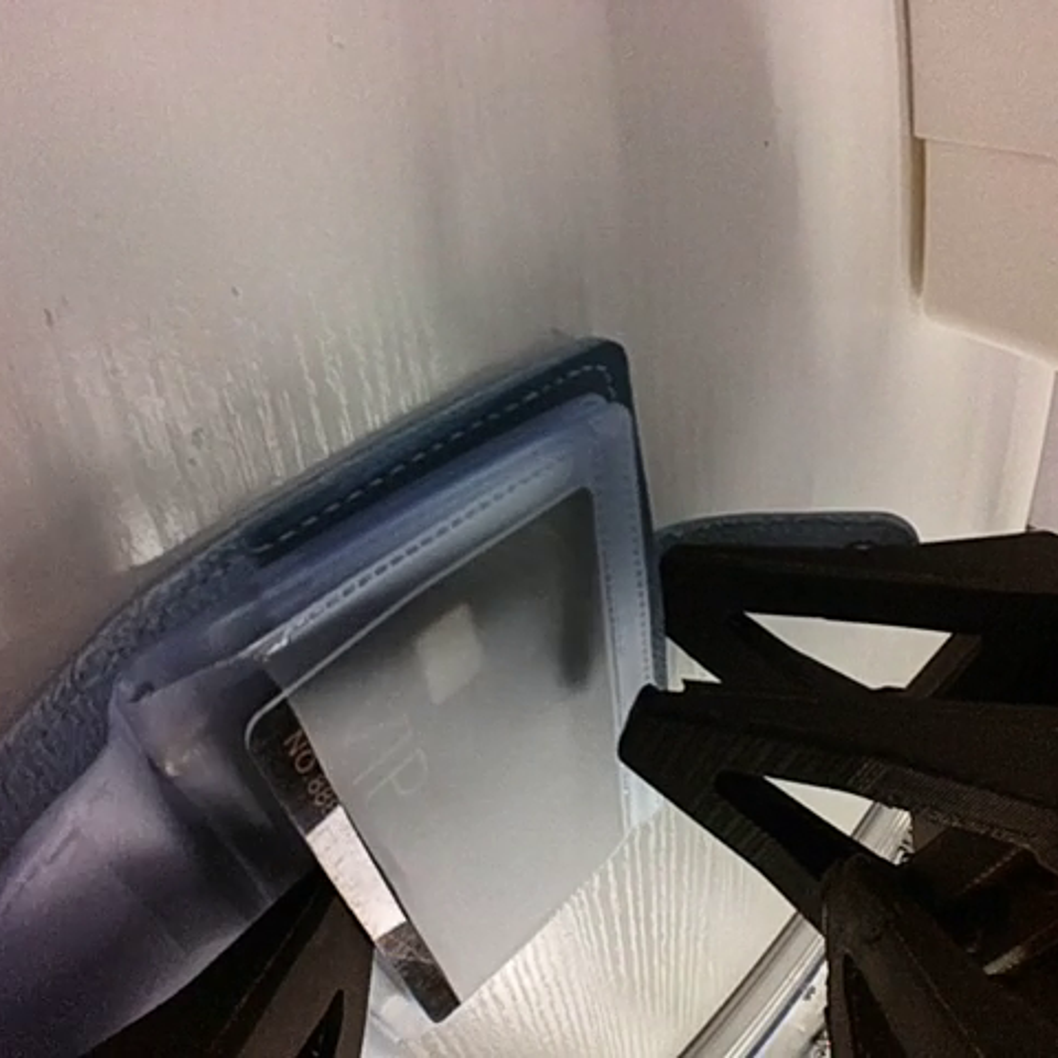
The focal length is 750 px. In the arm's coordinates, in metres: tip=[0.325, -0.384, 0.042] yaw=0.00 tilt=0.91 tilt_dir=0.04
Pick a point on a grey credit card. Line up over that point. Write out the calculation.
Grey credit card: at (472, 752)
Spot straight below the gripper: (477, 832)
Offset right in the picture ~ 0.001 m
Offset up in the picture ~ 0.016 m
Picture right, in the arm's axes = (cos(yaw), sin(yaw)) = (cos(0.00), sin(0.00)) = (1.000, 0.000)
Picture up, in the arm's axes = (-sin(yaw), cos(yaw)) = (0.000, 1.000)
Move = offset right * picture right + offset up * picture up = 0.001 * (1.000, 0.000) + 0.016 * (0.000, 1.000) = (0.001, 0.016) m
Target = tip + move = (0.325, -0.384) + (0.001, 0.016) = (0.326, -0.368) m
Distance to move = sqrt(0.001**2 + 0.016**2) = 0.016 m
Lined up already (within 0.02 m)? 0.016 < 0.02, so yes
